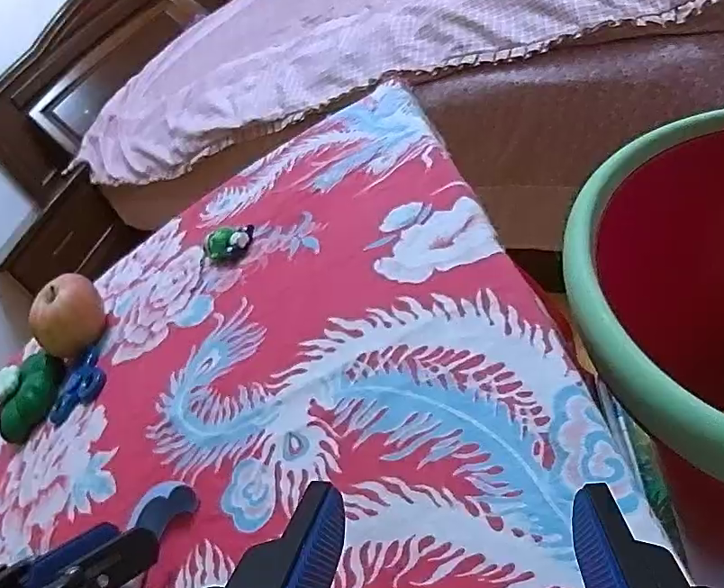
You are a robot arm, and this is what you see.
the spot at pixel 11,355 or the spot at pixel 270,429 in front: the spot at pixel 270,429
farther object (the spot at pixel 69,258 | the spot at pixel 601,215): the spot at pixel 69,258
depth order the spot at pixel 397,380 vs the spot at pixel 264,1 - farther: the spot at pixel 264,1
